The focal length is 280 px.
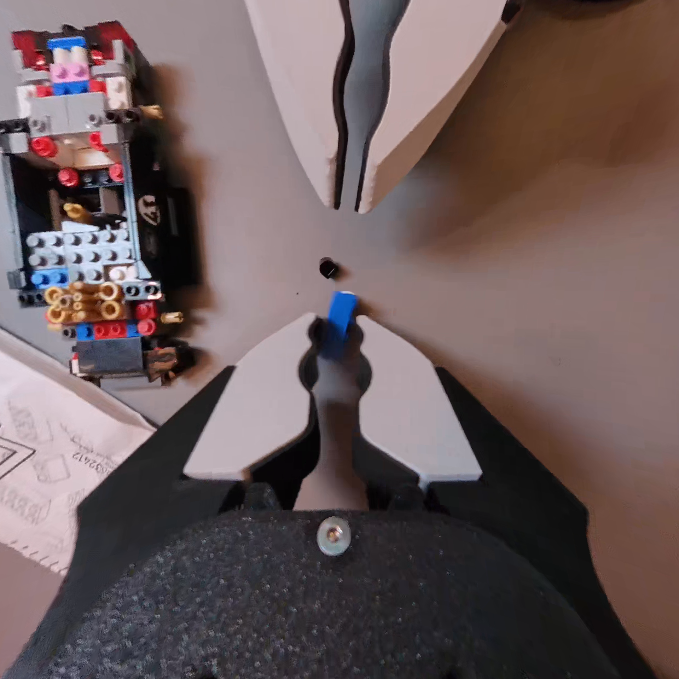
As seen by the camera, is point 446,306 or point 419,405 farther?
point 446,306

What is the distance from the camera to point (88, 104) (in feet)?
0.398

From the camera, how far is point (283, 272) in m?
0.147

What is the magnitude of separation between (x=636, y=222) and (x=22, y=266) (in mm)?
285

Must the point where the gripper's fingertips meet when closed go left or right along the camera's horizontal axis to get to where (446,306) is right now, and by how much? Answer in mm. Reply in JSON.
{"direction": "right", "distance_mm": 56}

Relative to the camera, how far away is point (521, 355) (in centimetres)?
14.5

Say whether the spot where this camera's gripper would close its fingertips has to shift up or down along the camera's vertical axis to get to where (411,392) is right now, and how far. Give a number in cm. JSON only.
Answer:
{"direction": "down", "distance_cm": 2.5}

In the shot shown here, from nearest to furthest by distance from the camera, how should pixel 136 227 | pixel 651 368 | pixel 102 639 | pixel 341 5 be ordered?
pixel 102 639 → pixel 341 5 → pixel 136 227 → pixel 651 368

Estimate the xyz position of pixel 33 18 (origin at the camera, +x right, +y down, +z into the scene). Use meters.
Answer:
(-0.153, -0.161, 0.143)

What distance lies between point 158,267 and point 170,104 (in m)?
0.088

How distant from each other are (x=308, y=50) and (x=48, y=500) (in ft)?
0.760

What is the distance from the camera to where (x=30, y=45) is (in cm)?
12.4

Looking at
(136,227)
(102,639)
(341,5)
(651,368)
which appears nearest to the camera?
(102,639)

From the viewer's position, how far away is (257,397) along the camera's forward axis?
8.2 cm

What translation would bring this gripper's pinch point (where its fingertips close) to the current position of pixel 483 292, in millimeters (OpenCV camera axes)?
(74, -14, 1)

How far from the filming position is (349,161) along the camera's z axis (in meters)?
0.143

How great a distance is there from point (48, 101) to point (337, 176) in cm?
13.6

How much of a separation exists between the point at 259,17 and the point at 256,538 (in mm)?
115

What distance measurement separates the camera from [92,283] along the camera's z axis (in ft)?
0.405

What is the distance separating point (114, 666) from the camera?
3.6cm

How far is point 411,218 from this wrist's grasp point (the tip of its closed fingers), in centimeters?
6.3

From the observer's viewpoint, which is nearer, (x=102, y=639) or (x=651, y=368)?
(x=102, y=639)

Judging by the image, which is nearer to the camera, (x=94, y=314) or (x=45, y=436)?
(x=94, y=314)

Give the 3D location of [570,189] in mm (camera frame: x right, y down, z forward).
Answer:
(114, -74, 140)

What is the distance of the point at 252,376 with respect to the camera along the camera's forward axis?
0.089 m

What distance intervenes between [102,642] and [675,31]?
281 millimetres

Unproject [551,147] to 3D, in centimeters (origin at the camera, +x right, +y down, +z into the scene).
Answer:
(10.4, -9.4, 13.9)
